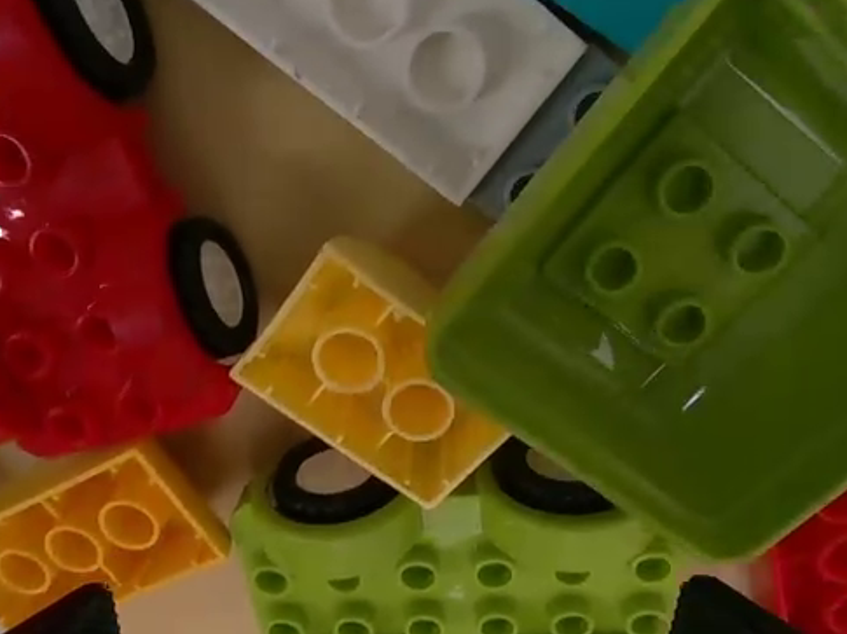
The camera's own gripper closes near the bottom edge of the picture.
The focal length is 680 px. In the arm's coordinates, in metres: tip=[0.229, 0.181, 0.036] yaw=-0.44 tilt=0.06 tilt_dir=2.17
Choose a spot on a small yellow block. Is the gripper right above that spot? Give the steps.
Small yellow block: pixel (348, 365)
Where the gripper would land: (407, 470)
Error right in the image ≈ -0.011 m
Error up in the image ≈ 0.020 m
Image right, in the arm's axes = (cos(yaw), sin(yaw)) = (cos(-0.44), sin(-0.44)) = (0.905, -0.426)
Image up, in the arm's axes = (-sin(yaw), cos(yaw)) = (0.426, 0.905)
Move = error right × image right + error up × image up = -0.011 × (0.905, -0.426) + 0.020 × (0.426, 0.905) = (-0.001, 0.023) m
Target = tip + move = (0.229, 0.181) + (-0.001, 0.023) = (0.228, 0.204) m
Distance to move = √((-0.001)² + 0.023²) = 0.023 m
Lined up (within 0.02 m)? 0.023 ≥ 0.02, so no
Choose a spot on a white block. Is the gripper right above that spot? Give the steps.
White block: pixel (364, 34)
Where the gripper would land: (407, 470)
Error right in the image ≈ -0.008 m
Error up in the image ≈ 0.075 m
Image right, in the arm's axes = (cos(yaw), sin(yaw)) = (cos(-0.44), sin(-0.44)) = (0.905, -0.426)
Image up, in the arm's axes = (-sin(yaw), cos(yaw)) = (0.426, 0.905)
Move = error right × image right + error up × image up = -0.008 × (0.905, -0.426) + 0.075 × (0.426, 0.905) = (0.025, 0.071) m
Target = tip + move = (0.229, 0.181) + (0.025, 0.071) = (0.254, 0.252) m
Distance to move = √(0.025² + 0.071²) = 0.075 m
Lined up (within 0.02 m)? 0.075 ≥ 0.02, so no
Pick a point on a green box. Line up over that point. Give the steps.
Green box: pixel (659, 383)
Where the gripper would land: (407, 470)
Error right in the image ≈ 0.041 m
Error up in the image ≈ 0.024 m
Image right, in the arm's axes = (cos(yaw), sin(yaw)) = (cos(-0.44), sin(-0.44)) = (0.905, -0.426)
Image up, in the arm's axes = (-sin(yaw), cos(yaw)) = (0.426, 0.905)
Move = error right × image right + error up × image up = 0.041 × (0.905, -0.426) + 0.024 × (0.426, 0.905) = (0.047, 0.004) m
Target = tip + move = (0.229, 0.181) + (0.047, 0.004) = (0.276, 0.185) m
Distance to move = √(0.047² + 0.004²) = 0.047 m
Lined up to begin with (within 0.02 m)? 0.047 ≥ 0.02, so no
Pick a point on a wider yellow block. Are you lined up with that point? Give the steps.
Wider yellow block: pixel (88, 537)
Where the gripper would land: (407, 470)
Error right in the image ≈ -0.069 m
Error up in the image ≈ -0.023 m
Image right, in the arm's axes = (cos(yaw), sin(yaw)) = (cos(-0.44), sin(-0.44)) = (0.905, -0.426)
Image up, in the arm's axes = (-sin(yaw), cos(yaw)) = (0.426, 0.905)
Move = error right × image right + error up × image up = -0.069 × (0.905, -0.426) + (-0.023) × (0.426, 0.905) = (-0.072, 0.009) m
Target = tip + move = (0.229, 0.181) + (-0.072, 0.009) = (0.157, 0.190) m
Distance to move = √((-0.072)² + 0.009²) = 0.073 m
Lined up (within 0.02 m)? 0.073 ≥ 0.02, so no
